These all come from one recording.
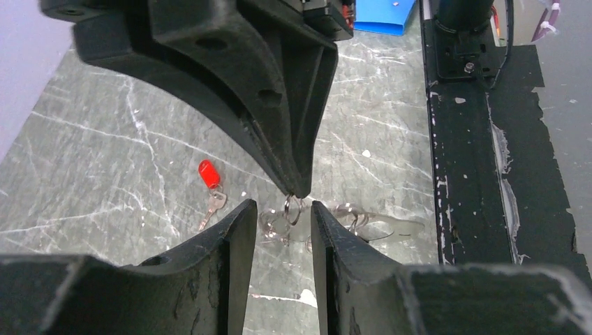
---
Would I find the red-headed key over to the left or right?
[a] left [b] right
a
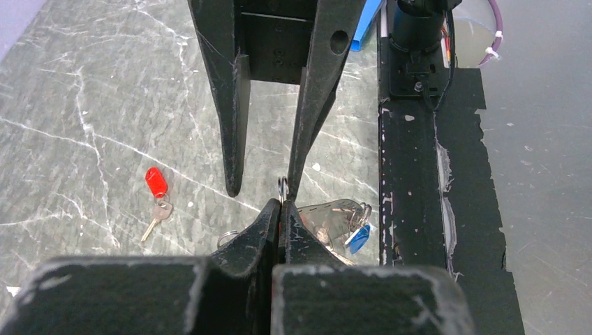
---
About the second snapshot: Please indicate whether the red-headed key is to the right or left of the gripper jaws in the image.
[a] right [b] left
b
